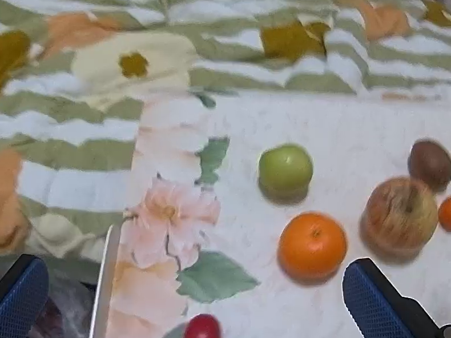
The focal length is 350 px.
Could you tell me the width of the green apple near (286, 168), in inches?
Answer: 2.0 in
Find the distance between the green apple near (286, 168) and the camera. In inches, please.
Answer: Looks like 12.4 in.
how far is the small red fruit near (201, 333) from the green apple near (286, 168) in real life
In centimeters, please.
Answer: That's roughly 16.3 cm.
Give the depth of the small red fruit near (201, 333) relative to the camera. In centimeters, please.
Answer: I'd say 24.4 cm.
